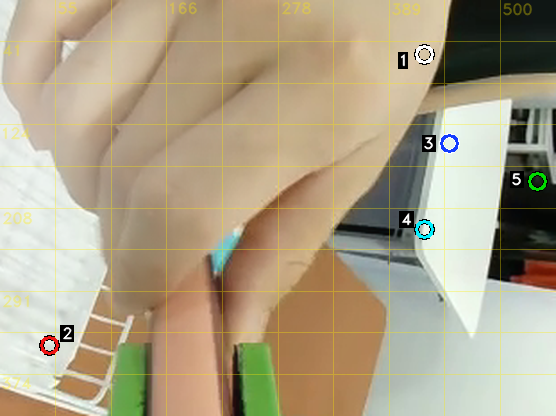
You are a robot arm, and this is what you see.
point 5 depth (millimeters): 3539
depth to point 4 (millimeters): 1148
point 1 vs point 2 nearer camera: point 1
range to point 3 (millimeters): 1266
